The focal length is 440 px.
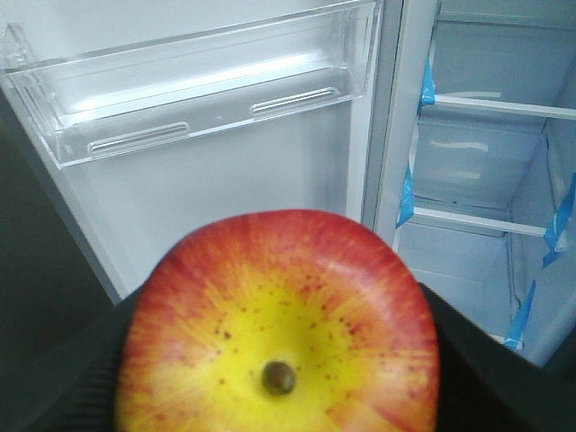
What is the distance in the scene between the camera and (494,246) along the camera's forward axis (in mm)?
1127

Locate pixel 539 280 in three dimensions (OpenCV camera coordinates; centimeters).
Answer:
(48.2, 15.4, 86.1)

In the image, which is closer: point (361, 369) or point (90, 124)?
point (361, 369)

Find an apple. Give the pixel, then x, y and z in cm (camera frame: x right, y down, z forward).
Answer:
[280, 307], at (-0.1, 2.2, 9.0)

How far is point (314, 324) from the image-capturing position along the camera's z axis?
8.9 centimetres

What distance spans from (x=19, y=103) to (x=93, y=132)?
0.05m

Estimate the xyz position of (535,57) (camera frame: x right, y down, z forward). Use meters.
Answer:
(0.492, -0.282, 0.896)

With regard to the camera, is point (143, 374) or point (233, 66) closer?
point (143, 374)

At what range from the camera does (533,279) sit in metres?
0.89

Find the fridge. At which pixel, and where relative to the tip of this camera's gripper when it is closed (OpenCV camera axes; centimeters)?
(468, 261), offset (48.7, 13.6, 108.6)

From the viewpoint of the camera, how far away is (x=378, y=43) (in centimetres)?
45.9

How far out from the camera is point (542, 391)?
0.07 metres

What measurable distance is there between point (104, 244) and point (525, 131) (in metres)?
0.92

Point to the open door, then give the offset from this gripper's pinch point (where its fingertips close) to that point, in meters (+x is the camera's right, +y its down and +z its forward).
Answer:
[226,189], offset (-0.067, -0.041, 0.379)

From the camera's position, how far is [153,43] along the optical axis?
30.9cm

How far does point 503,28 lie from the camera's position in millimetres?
875

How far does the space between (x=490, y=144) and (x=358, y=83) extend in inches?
30.47

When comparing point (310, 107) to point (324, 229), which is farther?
point (310, 107)

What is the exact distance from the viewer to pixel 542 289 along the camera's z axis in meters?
0.84

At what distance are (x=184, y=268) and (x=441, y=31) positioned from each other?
93.5 cm
